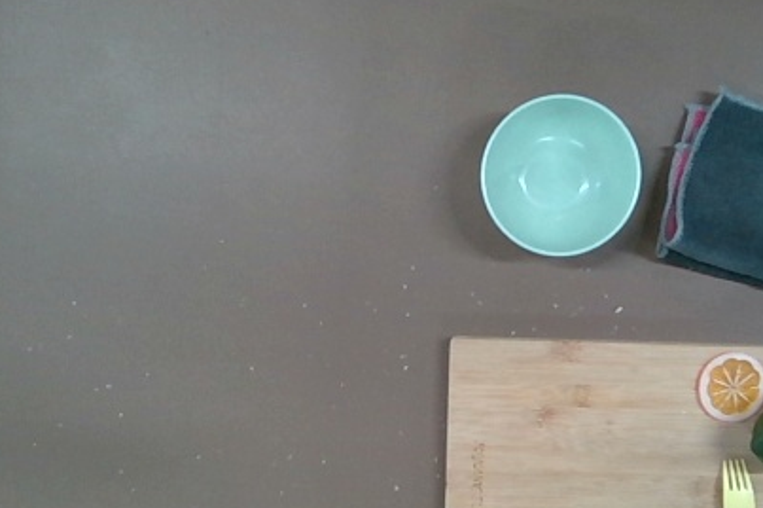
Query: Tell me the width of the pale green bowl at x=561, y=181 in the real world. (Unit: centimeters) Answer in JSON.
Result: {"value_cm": 11.9}
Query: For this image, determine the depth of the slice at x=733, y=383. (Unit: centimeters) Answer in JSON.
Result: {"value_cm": 59.9}
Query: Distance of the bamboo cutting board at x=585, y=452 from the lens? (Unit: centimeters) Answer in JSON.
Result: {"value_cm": 61.1}
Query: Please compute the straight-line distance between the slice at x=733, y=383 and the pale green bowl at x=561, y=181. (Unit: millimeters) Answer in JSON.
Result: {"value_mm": 218}
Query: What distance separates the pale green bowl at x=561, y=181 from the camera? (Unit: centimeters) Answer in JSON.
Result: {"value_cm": 58.7}
